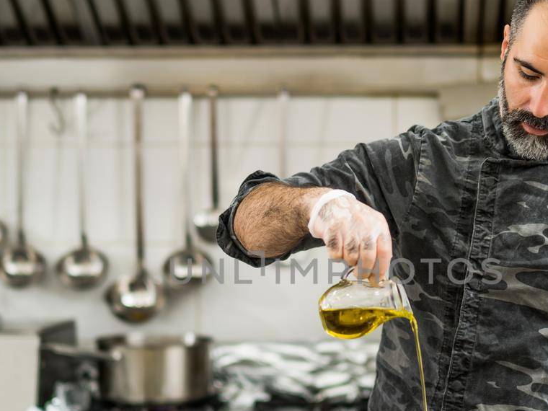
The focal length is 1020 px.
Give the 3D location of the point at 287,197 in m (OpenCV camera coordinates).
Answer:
(0.02, -0.01, 1.61)

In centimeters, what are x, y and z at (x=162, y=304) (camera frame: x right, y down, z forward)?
(-35, 31, 318)

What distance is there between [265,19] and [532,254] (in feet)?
5.10

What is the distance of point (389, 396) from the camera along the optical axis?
179 centimetres

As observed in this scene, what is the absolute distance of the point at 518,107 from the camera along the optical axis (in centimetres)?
168

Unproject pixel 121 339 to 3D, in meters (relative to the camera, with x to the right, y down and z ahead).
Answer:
(-0.43, 0.38, 2.89)

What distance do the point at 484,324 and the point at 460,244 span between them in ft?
0.48

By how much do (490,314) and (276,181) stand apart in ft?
1.44

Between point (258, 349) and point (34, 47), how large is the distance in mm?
1146

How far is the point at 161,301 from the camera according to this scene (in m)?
3.17

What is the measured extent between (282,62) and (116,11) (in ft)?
1.69

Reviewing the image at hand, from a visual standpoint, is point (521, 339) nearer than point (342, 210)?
No

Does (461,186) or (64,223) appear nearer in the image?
(461,186)

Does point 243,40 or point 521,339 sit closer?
point 521,339

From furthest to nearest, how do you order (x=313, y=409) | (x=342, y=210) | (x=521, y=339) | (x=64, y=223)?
(x=64, y=223)
(x=313, y=409)
(x=521, y=339)
(x=342, y=210)

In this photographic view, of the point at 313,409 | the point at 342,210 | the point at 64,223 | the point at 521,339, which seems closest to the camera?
the point at 342,210

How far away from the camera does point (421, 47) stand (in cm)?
306

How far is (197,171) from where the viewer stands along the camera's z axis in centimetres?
322

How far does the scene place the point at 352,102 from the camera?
10.4 feet

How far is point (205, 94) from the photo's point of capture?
314 centimetres

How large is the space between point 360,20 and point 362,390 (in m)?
1.09

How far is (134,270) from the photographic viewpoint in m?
3.20

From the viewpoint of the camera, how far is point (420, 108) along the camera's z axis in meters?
3.14
